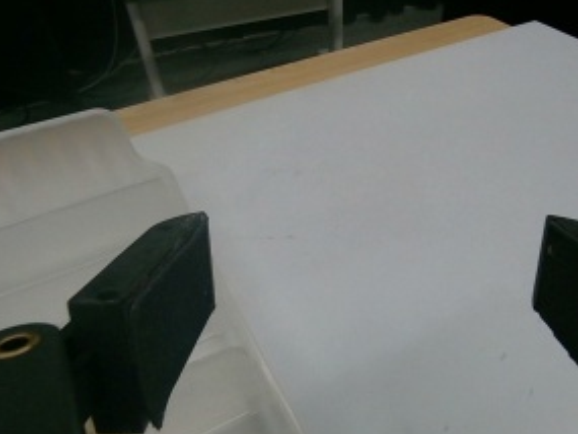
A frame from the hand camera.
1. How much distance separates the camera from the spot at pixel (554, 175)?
That's 33.4 centimetres.
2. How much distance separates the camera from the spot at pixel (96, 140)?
That's 27.3 centimetres.
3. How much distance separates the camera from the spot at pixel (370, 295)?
That's 26.8 centimetres.
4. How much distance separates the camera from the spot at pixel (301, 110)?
That's 42.3 centimetres.
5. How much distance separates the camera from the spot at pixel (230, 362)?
That's 22.1 centimetres.
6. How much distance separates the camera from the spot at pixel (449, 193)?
That's 32.8 centimetres.
